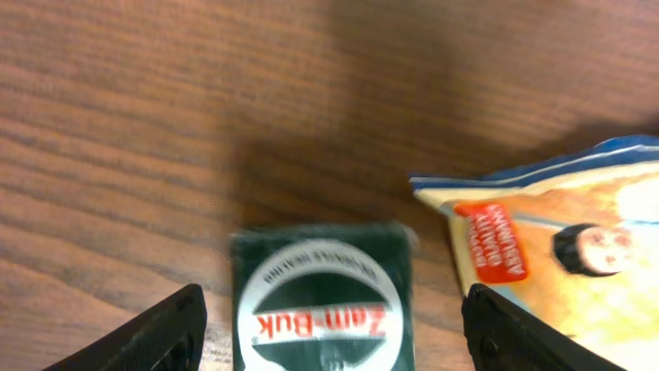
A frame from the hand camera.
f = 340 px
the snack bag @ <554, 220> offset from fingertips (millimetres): 74 to the right, then 15 up, then 22 forward
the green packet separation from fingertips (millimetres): 19
